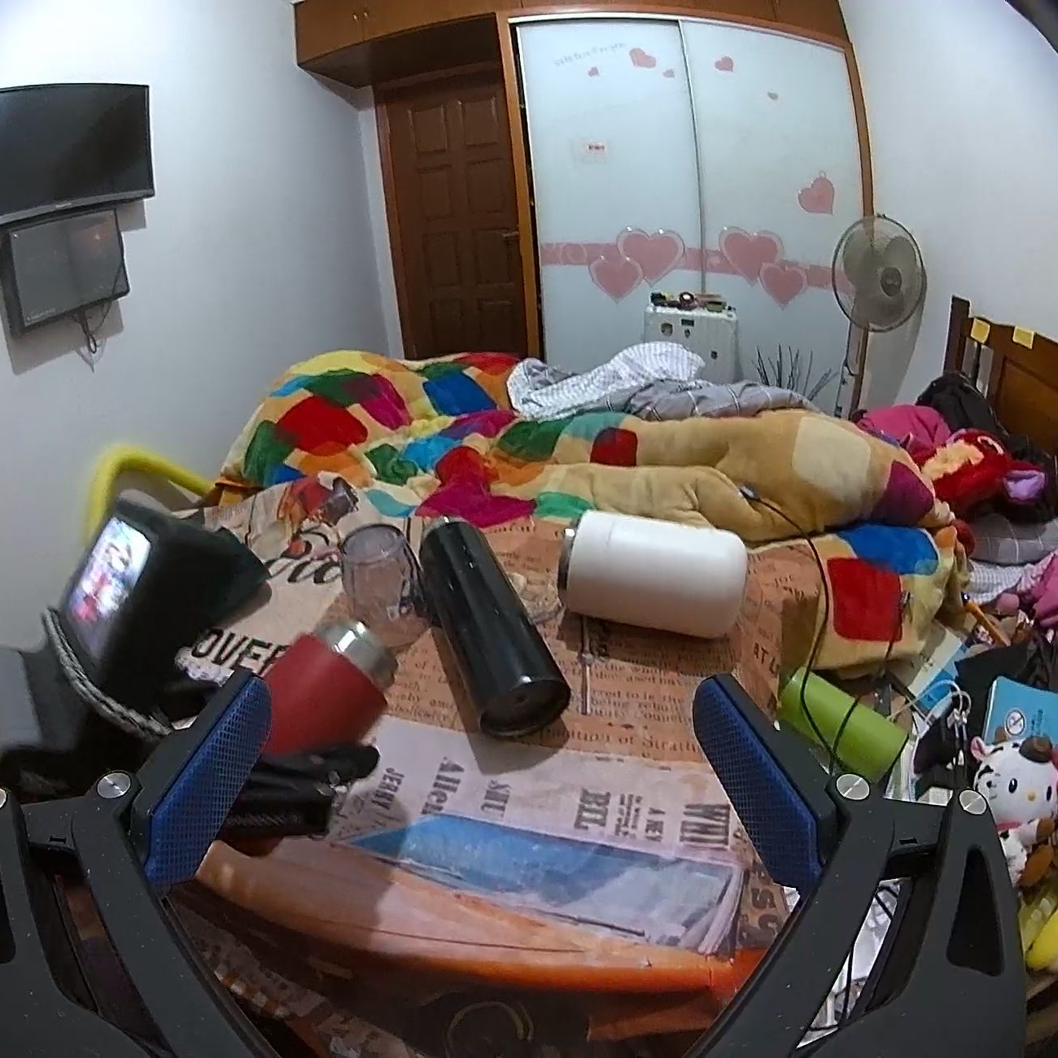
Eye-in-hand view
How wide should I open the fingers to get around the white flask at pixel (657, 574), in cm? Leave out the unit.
8.1

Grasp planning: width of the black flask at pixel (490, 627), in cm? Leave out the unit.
5.9

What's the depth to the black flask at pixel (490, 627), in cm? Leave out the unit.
33.1

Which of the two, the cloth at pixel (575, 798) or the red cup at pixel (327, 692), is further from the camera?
cloth

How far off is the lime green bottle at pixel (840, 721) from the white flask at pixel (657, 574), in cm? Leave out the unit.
29.7

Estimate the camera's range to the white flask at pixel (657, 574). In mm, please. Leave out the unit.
342

